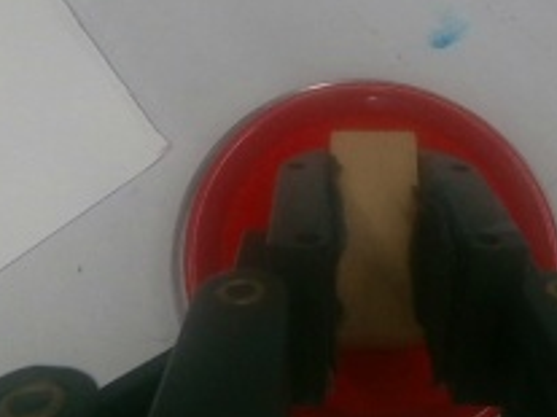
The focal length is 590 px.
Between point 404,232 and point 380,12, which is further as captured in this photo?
point 380,12

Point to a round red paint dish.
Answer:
(509, 197)

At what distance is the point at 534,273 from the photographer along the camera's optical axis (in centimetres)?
7.4

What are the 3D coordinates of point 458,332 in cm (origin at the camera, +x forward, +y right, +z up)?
(7.8, 2.5, -1.7)

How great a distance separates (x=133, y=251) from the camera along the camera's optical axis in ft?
0.428

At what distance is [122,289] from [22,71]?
6.0 centimetres

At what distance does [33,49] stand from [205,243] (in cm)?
7.1

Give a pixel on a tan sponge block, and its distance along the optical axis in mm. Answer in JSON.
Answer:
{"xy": [375, 227], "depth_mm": 99}

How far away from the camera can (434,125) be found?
0.417 ft

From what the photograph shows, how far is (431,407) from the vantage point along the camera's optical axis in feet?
0.351

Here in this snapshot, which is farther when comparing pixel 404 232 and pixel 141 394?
pixel 404 232

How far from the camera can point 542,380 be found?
0.062 metres

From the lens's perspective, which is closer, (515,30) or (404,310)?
(404,310)

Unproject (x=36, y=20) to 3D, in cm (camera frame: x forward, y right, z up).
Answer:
(14.9, -6.0, 4.7)

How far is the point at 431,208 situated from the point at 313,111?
0.146 feet

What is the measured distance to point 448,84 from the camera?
14.5 cm

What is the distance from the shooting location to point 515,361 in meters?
0.071

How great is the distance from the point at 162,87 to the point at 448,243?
0.088 metres

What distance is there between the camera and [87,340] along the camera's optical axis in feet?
0.408
